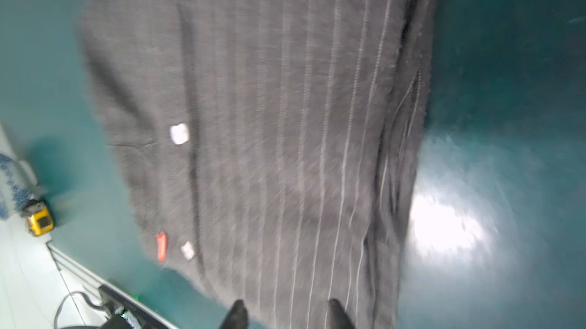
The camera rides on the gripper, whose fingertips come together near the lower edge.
How far the fingers are from the cloth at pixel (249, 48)?
1: 83 millimeters
2: 58 millimeters
3: 120 millimeters
4: 173 millimeters
Answer: 3
